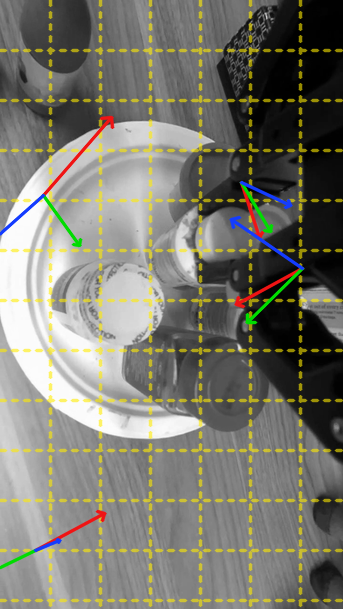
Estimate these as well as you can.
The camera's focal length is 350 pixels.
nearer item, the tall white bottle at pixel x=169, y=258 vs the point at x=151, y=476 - The tall white bottle at pixel x=169, y=258.
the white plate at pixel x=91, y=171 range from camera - 22.2 centimeters.
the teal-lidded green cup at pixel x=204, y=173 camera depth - 21.7 centimeters.
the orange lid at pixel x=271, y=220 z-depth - 23.7 centimeters.
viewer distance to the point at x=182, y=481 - 27.6 centimeters.
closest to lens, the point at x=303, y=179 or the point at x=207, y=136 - The point at x=303, y=179.
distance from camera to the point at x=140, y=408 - 24.3 centimeters.
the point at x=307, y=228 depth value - 8.4 centimeters.
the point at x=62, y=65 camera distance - 17.6 centimeters.
